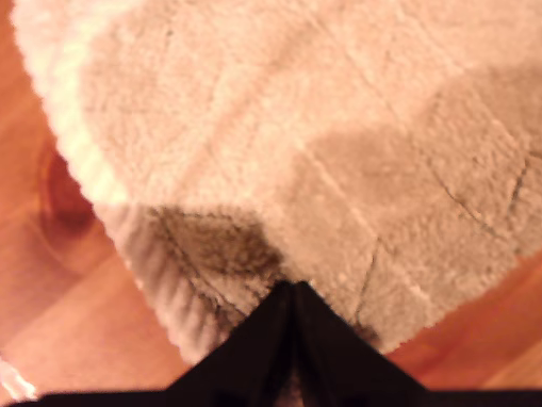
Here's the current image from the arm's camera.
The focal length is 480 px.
1. In this photo, does the towel at (332, 91) lie less than 20 cm from the point the shot was taken from? Write 1 for yes and 0 for no.
1
2. In this photo, does the surface at (216, 208) lie less than 30 cm from the point the shot was taken from? Write 1 for yes and 0 for no.
1
3. In this photo, does the surface at (315, 337) lie less than 14 cm from the point the shot was taken from? Write 1 for yes and 0 for no.
1
